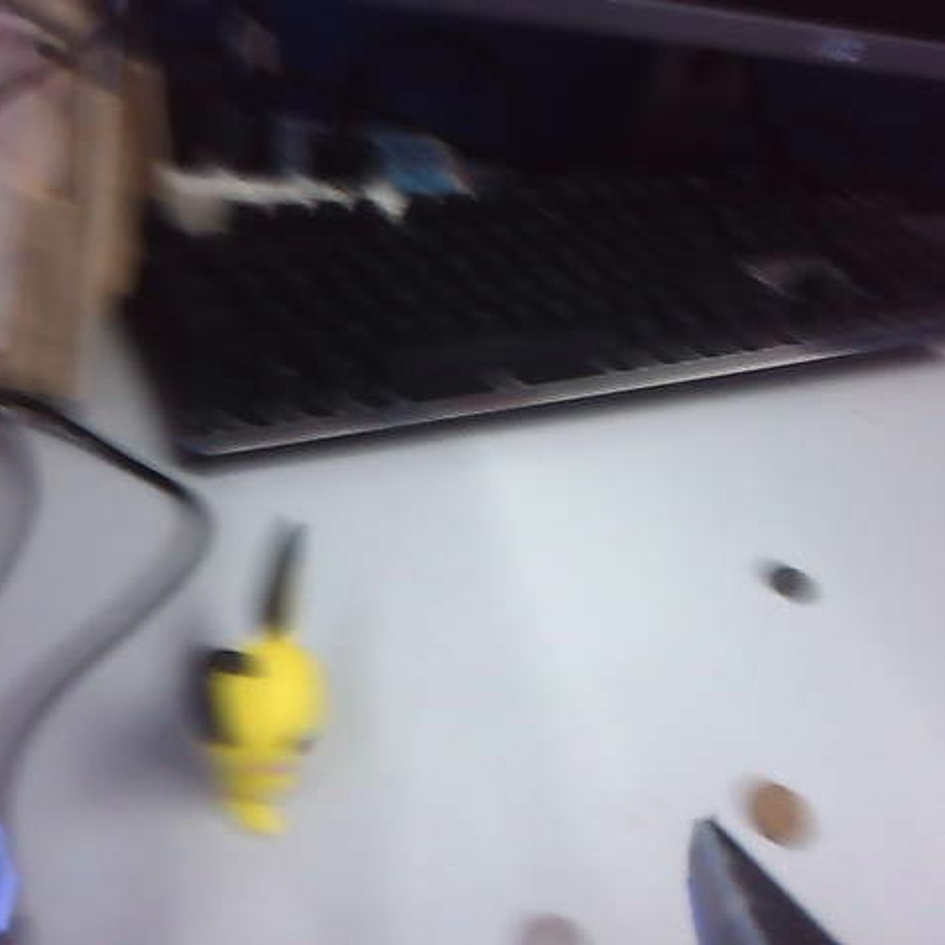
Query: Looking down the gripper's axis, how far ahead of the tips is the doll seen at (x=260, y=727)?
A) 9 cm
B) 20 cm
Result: A
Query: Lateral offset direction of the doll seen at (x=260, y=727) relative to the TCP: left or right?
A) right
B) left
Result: B
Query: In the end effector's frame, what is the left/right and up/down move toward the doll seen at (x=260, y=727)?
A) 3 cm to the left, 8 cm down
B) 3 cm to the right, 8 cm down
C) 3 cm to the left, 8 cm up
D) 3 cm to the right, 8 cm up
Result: A
